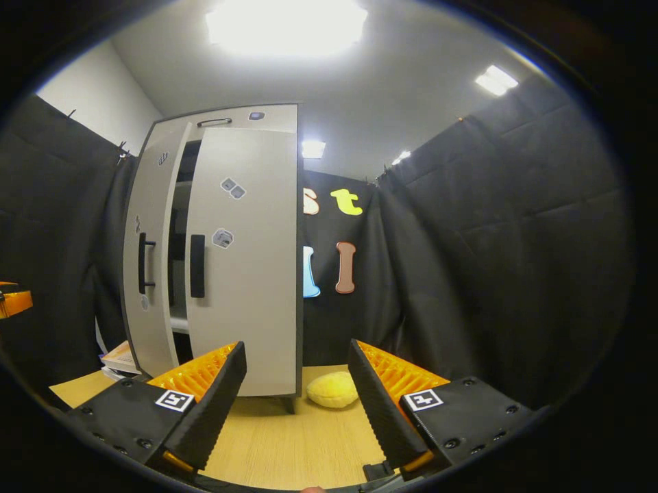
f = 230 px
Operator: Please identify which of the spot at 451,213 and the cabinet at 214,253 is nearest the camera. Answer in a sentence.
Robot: The cabinet at 214,253 sits closer.
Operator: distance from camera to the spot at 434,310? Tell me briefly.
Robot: Roughly 93 cm from the viewpoint.
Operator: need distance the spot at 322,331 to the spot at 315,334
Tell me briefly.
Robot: roughly 4 cm
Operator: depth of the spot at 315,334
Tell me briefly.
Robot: About 100 cm.
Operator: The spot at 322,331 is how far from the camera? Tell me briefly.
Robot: Roughly 102 cm from the viewpoint.
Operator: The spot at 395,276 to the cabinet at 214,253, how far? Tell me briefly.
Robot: Roughly 105 cm.
